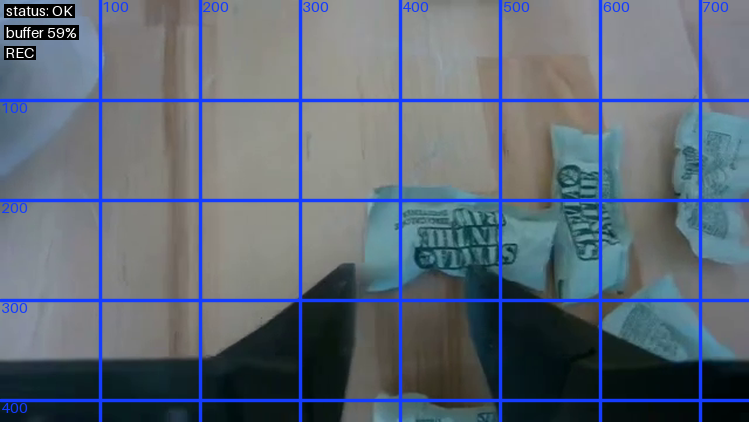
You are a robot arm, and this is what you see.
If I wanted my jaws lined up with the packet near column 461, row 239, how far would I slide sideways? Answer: 0.6 inches to the right
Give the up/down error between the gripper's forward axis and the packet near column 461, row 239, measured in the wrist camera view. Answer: 0.4 inches up
